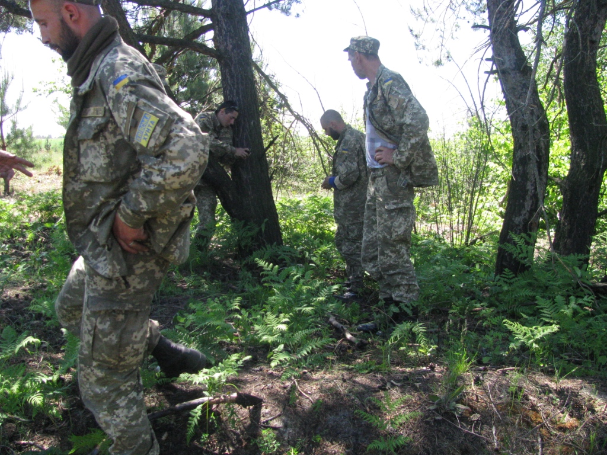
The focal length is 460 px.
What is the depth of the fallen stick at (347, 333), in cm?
365.8
